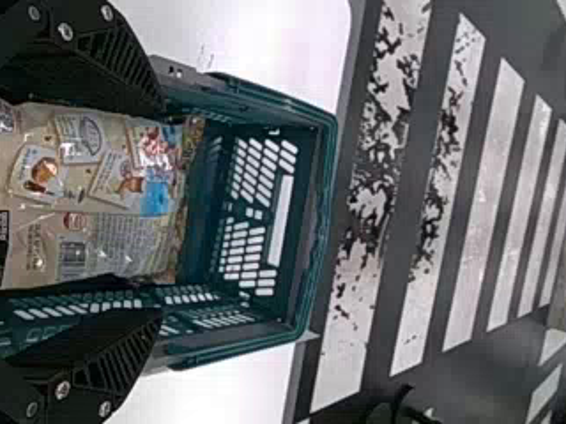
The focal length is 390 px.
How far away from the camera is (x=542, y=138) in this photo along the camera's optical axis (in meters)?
3.630

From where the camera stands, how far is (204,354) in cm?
28.0

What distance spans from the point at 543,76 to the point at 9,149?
164.36 inches

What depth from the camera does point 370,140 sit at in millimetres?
1840

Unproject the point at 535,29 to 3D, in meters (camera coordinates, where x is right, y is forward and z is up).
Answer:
(2.070, 3.012, 1.507)

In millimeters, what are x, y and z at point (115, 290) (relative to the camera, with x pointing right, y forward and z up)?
(-161, 378, -76)

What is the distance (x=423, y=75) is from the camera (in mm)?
2046

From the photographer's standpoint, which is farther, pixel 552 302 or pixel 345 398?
pixel 552 302

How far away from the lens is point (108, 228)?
31.8cm

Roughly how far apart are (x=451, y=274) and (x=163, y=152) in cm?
281.8

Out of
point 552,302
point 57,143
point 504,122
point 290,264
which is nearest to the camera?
point 57,143

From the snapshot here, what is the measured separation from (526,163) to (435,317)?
1.813 m

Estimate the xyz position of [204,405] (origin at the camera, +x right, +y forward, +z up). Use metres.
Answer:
(-0.099, 0.488, -0.245)

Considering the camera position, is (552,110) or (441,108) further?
(552,110)

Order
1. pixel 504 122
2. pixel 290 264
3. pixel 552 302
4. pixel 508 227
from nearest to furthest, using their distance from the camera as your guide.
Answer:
pixel 290 264 < pixel 504 122 < pixel 508 227 < pixel 552 302

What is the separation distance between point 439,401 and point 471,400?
0.793 meters

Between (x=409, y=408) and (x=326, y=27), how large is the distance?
2.725 meters

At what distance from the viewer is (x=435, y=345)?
2784 mm

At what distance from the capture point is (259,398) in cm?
54.9

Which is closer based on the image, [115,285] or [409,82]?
[115,285]

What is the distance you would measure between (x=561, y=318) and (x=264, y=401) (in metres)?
6.213

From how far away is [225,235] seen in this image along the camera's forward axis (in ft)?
1.412

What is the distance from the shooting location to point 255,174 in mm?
403
